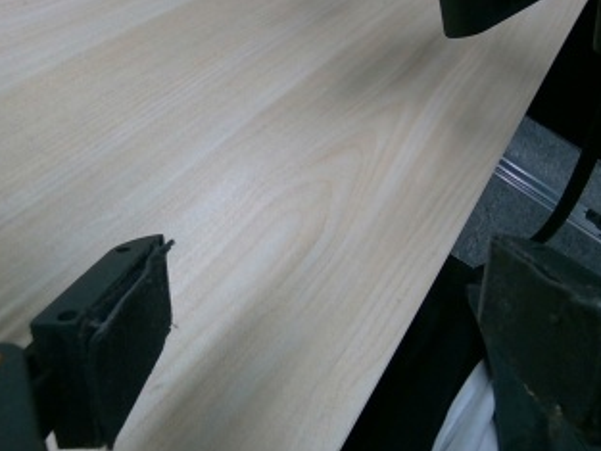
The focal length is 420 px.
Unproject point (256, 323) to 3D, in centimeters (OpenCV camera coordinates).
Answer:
(-1.6, 3.5, 15.0)

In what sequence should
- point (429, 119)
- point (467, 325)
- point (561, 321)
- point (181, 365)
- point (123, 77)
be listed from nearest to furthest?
point (561, 321), point (181, 365), point (123, 77), point (429, 119), point (467, 325)

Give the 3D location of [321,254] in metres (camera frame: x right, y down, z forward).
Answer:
(0.009, 0.012, 0.172)

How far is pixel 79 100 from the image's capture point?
17.8cm

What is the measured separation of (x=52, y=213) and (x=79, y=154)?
29 millimetres

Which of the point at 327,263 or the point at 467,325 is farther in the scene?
the point at 467,325

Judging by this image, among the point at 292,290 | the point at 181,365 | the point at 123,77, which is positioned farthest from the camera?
the point at 123,77

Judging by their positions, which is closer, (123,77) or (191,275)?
(191,275)

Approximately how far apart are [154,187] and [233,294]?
0.06 meters

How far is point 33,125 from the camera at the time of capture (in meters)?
0.17

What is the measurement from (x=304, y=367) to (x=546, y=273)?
0.09 metres

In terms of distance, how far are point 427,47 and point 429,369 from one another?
0.651 ft

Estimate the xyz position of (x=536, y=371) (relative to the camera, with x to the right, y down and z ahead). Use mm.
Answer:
(43, 27, 76)

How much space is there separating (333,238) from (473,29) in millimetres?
92

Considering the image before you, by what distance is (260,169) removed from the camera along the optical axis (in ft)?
0.61

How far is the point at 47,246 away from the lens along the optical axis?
0.471ft

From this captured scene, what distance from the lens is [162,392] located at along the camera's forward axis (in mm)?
131

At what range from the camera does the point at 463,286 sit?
0.27m

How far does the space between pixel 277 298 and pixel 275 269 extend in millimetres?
12

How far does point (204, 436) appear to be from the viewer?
0.13 m

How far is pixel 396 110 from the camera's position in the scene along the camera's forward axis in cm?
22.9

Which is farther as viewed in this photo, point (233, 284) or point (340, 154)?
point (340, 154)

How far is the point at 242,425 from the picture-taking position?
132 millimetres
